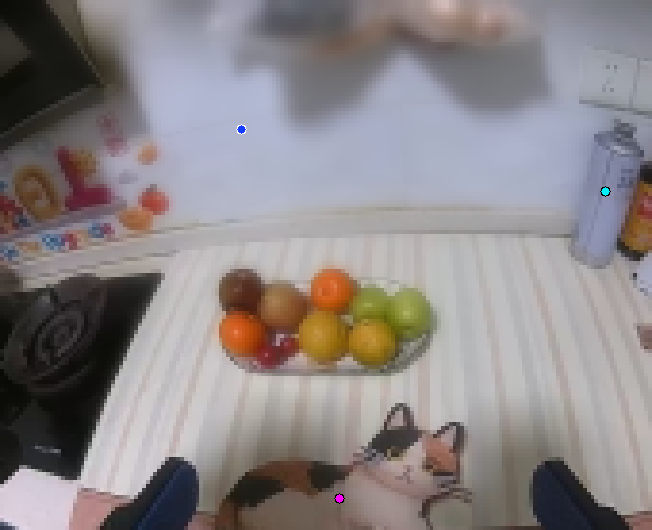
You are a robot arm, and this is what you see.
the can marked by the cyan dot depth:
50.1 cm
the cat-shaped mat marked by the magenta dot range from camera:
38.4 cm
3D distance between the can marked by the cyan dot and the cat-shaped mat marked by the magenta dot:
55.3 cm
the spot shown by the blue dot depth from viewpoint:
62.0 cm
